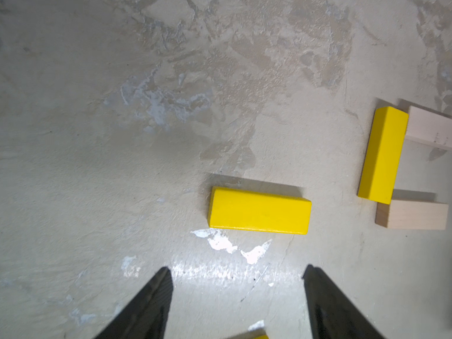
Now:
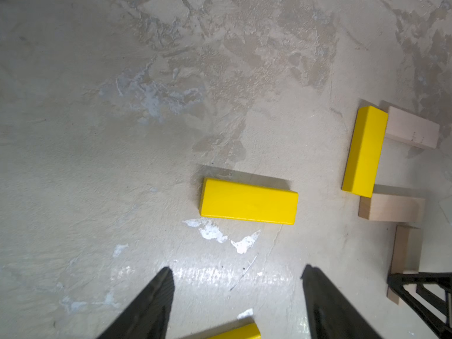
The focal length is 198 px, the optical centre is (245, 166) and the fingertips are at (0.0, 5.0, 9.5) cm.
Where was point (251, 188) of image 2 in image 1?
[261, 197]
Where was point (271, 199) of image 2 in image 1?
[282, 208]
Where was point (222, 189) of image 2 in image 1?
[231, 198]
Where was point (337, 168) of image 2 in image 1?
[352, 173]
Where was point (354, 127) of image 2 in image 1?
[370, 129]
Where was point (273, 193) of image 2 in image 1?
[284, 202]
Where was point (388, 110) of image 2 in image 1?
[409, 110]
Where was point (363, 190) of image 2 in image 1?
[381, 196]
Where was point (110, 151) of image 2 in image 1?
[116, 161]
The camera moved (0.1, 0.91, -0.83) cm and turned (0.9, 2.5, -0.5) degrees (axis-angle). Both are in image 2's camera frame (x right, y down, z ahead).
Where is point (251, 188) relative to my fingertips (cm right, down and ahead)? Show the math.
Match in image 1: (261, 197)
Lens distortion: small
Without the rotation = (261, 197) rotated by (-0.9, -2.5, 0.5) degrees = (252, 200)
Parallax in y = 200 - 188 = 12 px
Pixels from centre = 200 - 166 = 34 px
Depth = (focal length * move down - pixels from centre * move ahead) / parallax = (198 * 0.91 - 34 * (-0.83)) / 12 = (180.18 - (-28.22)) / 12 = 208.4 / 12 = 17.4 cm
Right of the camera = (x - centre x) * depth / focal length = (251 - 245) * 17.4 / 198 = 0.5 cm
Down from the camera = (y - centre y) * depth / focal length = (188 - 166) * 17.4 / 198 = 1.9 cm
From the fingertips = (right, down, depth) - fingertips = (0.5, 1.9, 17.4) - (0.0, 5.0, 9.5) = (0.5, -3.1, 7.9) cm
Would closing now pinch that exact spot? no
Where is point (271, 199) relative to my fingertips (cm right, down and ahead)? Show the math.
Match in image 1: (282, 208)
Lens distortion: small
Without the rotation = (282, 208) rotated by (-0.9, -2.5, 0.5) degrees = (273, 211)
Parallax in y = 211 - 199 = 12 px
Pixels from centre = 211 - 166 = 45 px
Depth = (focal length * move down - pixels from centre * move ahead) / parallax = (198 * 0.91 - 45 * (-0.83)) / 12 = (180.18 - (-37.35)) / 12 = 217.53 / 12 = 18.1 cm
Right of the camera = (x - centre x) * depth / focal length = (271 - 245) * 18.1 / 198 = 2.4 cm
Down from the camera = (y - centre y) * depth / focal length = (199 - 166) * 18.1 / 198 = 3.0 cm
From the fingertips = (right, down, depth) - fingertips = (2.4, 3.0, 18.1) - (0.0, 5.0, 9.5) = (2.4, -2.0, 8.6) cm
Would closing now pinch that exact spot? no
